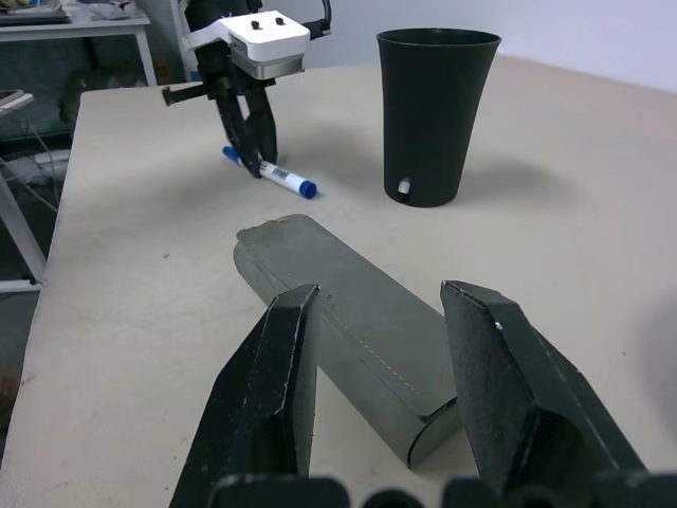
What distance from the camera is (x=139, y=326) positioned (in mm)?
213

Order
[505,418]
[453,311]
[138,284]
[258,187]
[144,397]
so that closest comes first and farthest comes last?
[505,418] < [453,311] < [144,397] < [138,284] < [258,187]

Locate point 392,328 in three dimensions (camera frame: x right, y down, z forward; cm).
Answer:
(2.4, 3.0, 17.1)

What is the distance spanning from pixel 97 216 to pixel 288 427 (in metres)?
0.295

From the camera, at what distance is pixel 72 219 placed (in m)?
0.297

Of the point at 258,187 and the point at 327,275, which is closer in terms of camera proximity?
the point at 327,275

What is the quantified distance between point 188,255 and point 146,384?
3.94 inches

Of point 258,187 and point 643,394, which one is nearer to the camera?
point 643,394

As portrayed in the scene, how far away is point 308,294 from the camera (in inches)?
3.35

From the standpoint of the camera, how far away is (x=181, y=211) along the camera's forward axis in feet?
1.019

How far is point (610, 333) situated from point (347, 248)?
0.139m

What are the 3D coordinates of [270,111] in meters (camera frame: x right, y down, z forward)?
(-0.053, -0.120, 0.352)

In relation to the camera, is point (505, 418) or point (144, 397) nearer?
point (505, 418)

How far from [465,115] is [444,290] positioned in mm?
205

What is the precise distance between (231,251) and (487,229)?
0.174 metres

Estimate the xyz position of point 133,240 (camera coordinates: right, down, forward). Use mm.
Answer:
(-133, -9, 278)

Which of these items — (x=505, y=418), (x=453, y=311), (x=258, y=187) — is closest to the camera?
(x=505, y=418)

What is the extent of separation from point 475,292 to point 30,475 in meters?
0.168

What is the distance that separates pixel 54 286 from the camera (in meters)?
0.236

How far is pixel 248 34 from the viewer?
10.31 inches

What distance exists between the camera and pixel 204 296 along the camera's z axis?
233mm

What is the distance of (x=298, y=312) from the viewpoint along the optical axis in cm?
7.7

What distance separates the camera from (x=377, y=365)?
0.152 m
